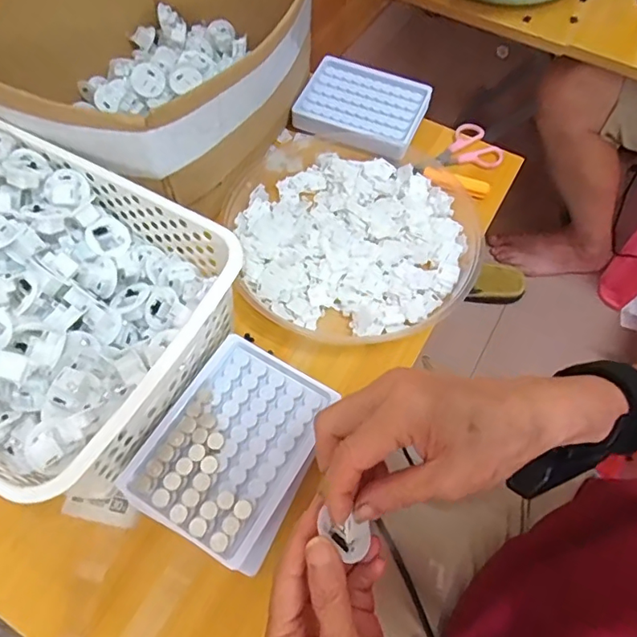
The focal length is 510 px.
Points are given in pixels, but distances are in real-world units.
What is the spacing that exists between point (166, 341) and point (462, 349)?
0.802 meters

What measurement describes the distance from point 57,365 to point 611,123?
0.808 metres

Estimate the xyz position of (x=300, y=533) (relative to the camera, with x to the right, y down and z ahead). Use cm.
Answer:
(-1.0, 11.7, 27.8)

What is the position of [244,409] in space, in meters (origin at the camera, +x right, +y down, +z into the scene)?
(-0.052, 0.064, 0.361)

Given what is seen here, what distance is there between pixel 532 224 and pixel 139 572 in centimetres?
97.7

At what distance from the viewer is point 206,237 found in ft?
1.228

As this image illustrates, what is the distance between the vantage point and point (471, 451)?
0.245 m

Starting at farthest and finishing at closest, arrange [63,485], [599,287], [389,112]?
1. [599,287]
2. [389,112]
3. [63,485]

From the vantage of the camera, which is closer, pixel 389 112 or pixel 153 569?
pixel 153 569

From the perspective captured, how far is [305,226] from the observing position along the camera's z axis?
0.497 metres

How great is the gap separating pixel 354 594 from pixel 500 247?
36.48 inches

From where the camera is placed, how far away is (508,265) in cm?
105.5

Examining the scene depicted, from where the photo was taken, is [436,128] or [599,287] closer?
[436,128]

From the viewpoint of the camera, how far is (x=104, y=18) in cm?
55.2

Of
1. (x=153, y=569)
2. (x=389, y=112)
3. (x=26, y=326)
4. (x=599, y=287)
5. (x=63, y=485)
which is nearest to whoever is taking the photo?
(x=63, y=485)

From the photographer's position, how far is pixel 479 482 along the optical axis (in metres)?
0.248

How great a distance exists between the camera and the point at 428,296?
0.463 meters

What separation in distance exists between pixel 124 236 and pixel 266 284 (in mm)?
124

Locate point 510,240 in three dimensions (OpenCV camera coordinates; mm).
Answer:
(406, -165, 1073)

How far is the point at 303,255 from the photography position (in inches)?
18.60

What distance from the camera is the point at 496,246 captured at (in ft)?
3.606

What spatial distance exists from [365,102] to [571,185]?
503 millimetres

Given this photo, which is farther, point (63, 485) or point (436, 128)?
point (436, 128)
